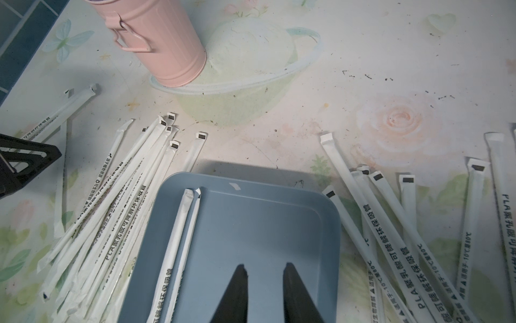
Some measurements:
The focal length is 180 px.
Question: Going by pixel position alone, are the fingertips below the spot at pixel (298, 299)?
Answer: no

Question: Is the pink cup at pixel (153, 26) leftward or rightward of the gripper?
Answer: left

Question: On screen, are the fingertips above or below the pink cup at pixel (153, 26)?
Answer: below

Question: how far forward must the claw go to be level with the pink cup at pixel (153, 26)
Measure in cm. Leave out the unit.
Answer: 19.4

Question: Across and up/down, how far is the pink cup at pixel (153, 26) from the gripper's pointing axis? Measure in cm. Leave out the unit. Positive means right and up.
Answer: (-12.7, 13.1)

